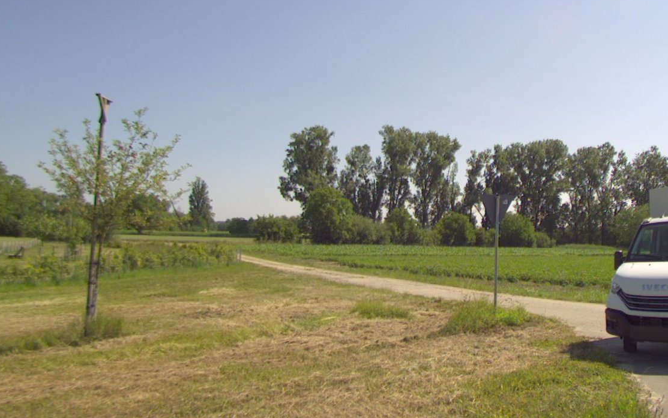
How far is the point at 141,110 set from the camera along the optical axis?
11.1 metres

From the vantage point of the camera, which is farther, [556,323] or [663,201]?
[556,323]

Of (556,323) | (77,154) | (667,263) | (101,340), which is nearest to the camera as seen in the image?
(667,263)

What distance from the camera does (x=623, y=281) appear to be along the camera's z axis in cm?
879

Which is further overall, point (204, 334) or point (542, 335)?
point (204, 334)

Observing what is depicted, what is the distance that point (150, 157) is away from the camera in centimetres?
1146

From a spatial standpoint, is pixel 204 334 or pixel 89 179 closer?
pixel 89 179

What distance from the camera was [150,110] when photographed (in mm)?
11067

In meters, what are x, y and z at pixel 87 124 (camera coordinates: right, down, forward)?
(-4.25, -1.40, 10.98)

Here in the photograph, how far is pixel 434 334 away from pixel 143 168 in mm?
6052

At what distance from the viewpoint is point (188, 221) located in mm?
11862

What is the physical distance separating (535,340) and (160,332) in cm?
728

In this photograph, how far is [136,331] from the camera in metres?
11.9

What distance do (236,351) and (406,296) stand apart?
10361 millimetres

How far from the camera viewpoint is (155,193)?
1189 centimetres

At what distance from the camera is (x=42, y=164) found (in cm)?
1041

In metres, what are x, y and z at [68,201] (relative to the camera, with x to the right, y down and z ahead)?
(-4.59, -0.10, 10.89)

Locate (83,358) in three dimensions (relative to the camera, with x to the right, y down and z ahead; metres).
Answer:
(-3.78, 2.20, 9.35)

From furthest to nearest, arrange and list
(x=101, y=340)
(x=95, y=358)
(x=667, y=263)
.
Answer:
(x=101, y=340) → (x=95, y=358) → (x=667, y=263)

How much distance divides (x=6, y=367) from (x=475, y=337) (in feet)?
25.4

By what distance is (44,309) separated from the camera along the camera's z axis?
1736 centimetres

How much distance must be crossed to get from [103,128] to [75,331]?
3.54 metres

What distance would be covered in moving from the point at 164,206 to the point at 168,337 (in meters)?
2.40
